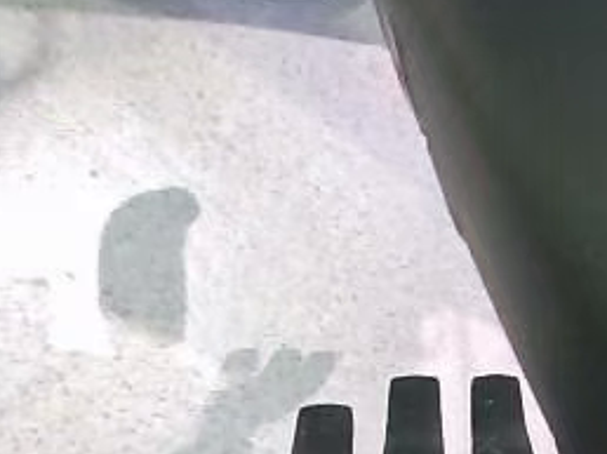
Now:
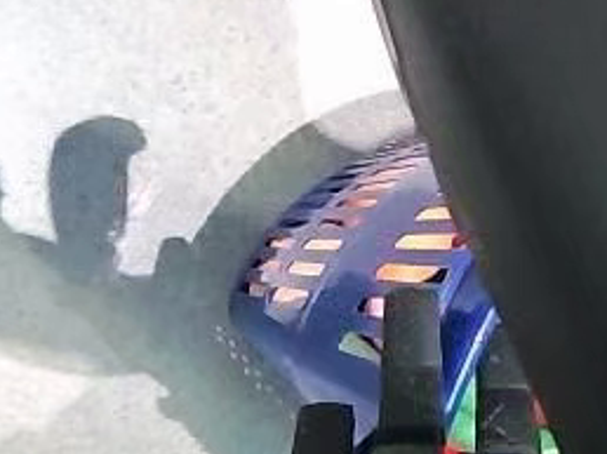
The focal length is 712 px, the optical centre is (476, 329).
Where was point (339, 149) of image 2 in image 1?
out of view
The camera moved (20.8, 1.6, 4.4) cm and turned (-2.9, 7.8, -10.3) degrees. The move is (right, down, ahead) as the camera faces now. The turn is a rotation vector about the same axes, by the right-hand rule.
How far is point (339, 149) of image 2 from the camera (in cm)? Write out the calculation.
In image 1: out of view, so can't triangulate
Depth by eye ≈ 51.5 cm
